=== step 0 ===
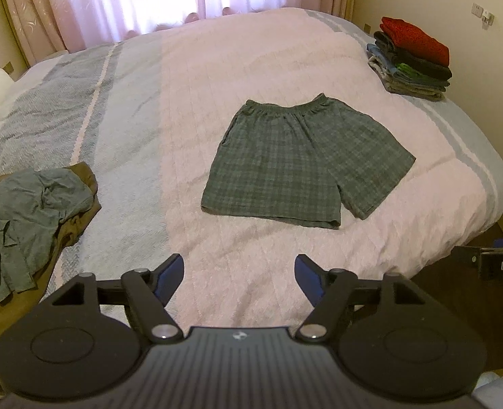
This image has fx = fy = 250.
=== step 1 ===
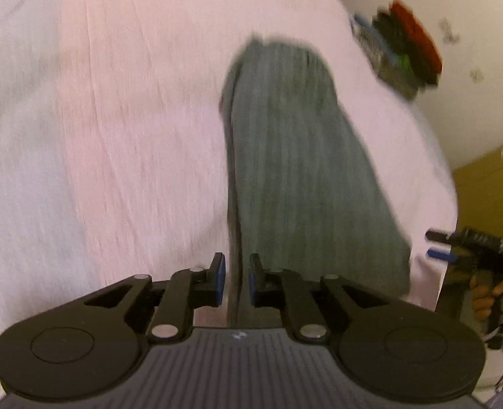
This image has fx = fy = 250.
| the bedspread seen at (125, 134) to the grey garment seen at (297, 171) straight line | 6.6 inches |
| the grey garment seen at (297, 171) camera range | 10.2 inches |
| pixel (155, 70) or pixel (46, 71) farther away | Pixel (155, 70) |
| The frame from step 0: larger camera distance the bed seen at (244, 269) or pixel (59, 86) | Pixel (59, 86) |
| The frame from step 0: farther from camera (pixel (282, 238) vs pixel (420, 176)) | Pixel (420, 176) |
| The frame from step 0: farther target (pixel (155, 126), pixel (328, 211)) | Pixel (155, 126) |
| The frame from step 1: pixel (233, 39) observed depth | 12.6 inches |
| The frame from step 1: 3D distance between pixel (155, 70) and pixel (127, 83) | 1.5 inches |
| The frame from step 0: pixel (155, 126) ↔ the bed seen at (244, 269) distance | 18.6 inches |
